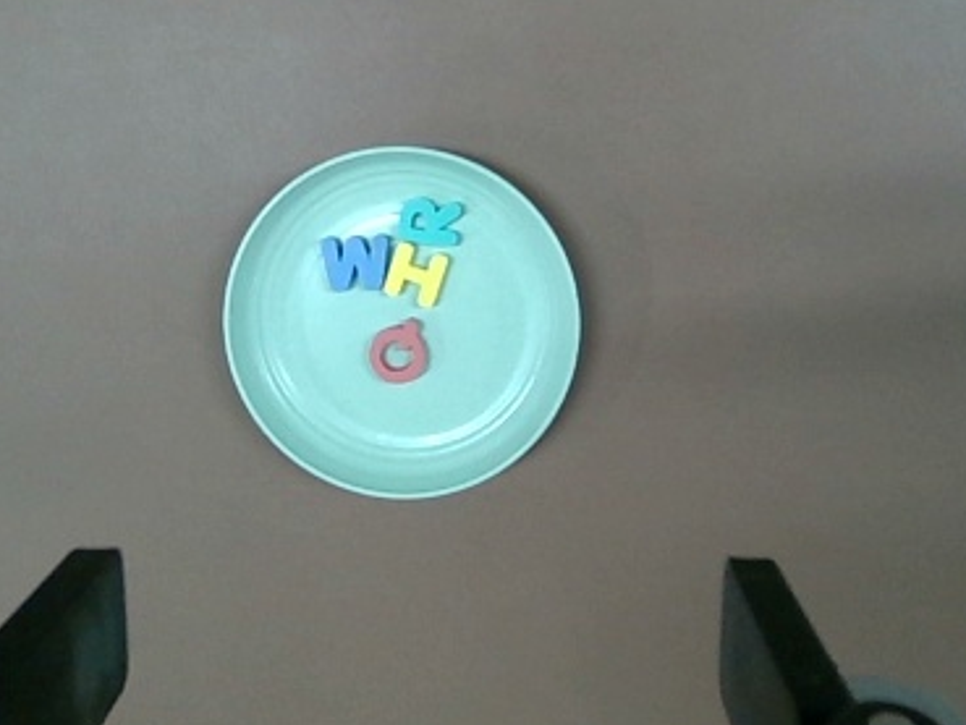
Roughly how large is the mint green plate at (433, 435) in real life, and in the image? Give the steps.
Real size ≈ 20.2 cm
Edge pixels: (223, 321), (579, 321)
Apparent size = 579 - 223 = 356 px
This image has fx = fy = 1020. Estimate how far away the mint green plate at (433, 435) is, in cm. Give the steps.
Distance from the camera = focal length × real size / apparent size = 1020 × 20.2 / 356 = 57.9 cm
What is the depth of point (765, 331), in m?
0.586
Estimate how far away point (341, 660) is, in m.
0.616
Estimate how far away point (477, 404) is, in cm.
59.2
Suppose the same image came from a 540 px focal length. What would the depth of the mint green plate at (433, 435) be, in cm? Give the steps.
Distance from the camera = focal length × real size / apparent size = 540 × 20.2 / 356 = 30.6 cm
